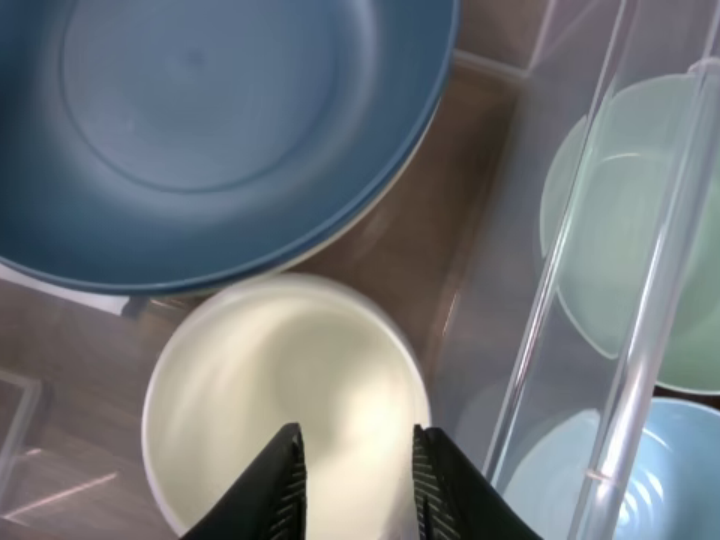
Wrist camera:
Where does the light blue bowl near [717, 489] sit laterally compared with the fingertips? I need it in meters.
Roughly 0.142 m right.
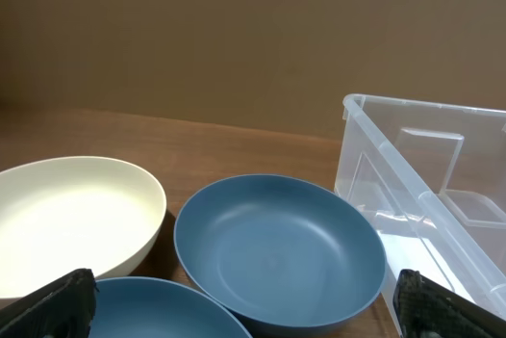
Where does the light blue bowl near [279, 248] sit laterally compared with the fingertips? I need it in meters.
Roughly 0.035 m right.
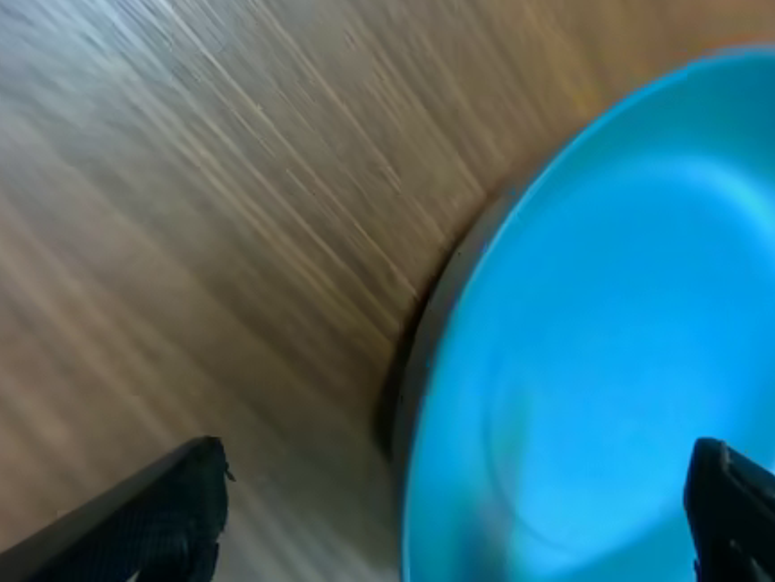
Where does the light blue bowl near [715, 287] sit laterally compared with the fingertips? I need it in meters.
Roughly 0.087 m right.
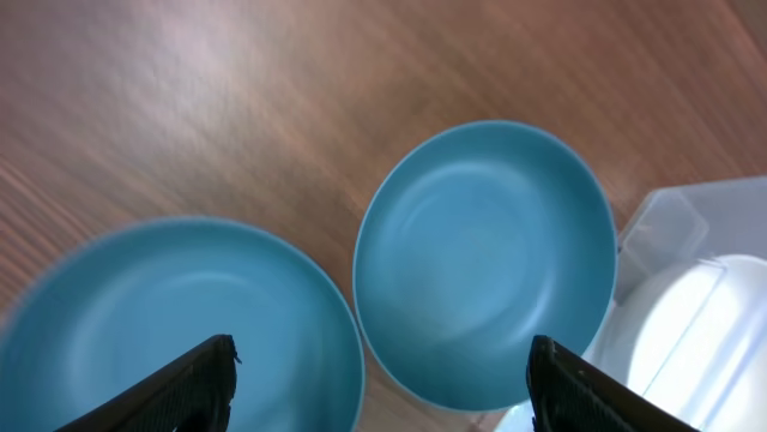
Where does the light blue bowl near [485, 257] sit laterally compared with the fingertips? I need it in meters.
Roughly 0.080 m right.
